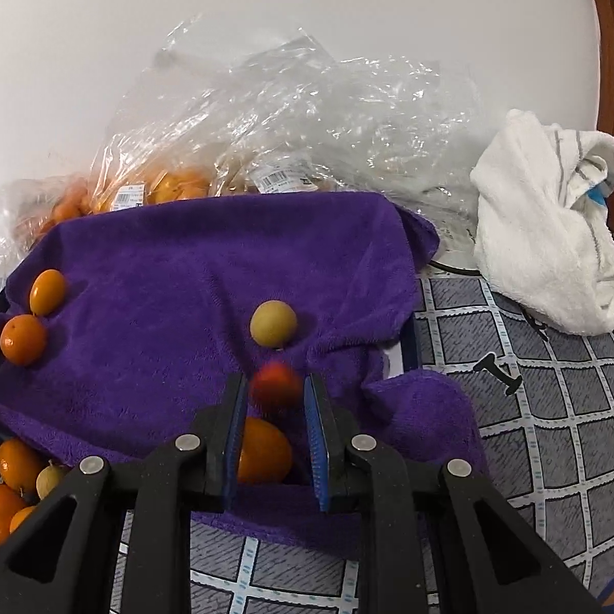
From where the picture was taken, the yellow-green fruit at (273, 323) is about 6.4 inches away.
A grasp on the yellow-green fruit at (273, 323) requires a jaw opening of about 1.0 inches.
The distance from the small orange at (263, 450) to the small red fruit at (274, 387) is 1.1 inches.
